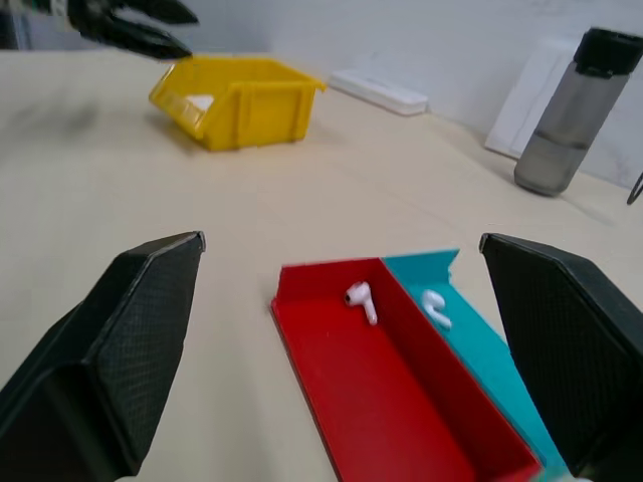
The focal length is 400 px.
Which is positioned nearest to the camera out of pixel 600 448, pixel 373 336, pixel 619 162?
pixel 600 448

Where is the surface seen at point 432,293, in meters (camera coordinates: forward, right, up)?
(0.280, 0.082, -0.037)

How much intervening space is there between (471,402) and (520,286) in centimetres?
14.1

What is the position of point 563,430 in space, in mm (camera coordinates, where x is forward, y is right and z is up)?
(69, 43, -33)

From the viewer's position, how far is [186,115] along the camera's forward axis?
0.430m

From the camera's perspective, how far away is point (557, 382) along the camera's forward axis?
7.1 cm

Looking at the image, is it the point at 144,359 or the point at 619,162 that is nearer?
the point at 144,359

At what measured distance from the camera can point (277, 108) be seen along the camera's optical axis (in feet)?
1.504

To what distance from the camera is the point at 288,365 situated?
0.227 metres

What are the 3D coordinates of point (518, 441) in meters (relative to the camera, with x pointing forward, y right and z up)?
(0.173, 0.089, -0.088)

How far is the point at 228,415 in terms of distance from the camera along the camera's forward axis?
195 mm

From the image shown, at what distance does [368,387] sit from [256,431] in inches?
2.65

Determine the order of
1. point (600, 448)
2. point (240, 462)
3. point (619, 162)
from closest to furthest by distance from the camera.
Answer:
point (600, 448) < point (240, 462) < point (619, 162)

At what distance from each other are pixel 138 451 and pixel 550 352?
0.075 meters

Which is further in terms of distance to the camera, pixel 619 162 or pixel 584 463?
pixel 619 162

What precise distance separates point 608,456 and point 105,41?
0.455 m

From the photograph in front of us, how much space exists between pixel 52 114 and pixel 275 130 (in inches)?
10.89

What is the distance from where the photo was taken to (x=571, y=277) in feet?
0.223

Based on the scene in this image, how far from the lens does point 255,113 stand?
440 mm

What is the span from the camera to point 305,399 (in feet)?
0.690

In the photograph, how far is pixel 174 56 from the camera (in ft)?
1.290

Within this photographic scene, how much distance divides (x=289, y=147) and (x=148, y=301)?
486 mm
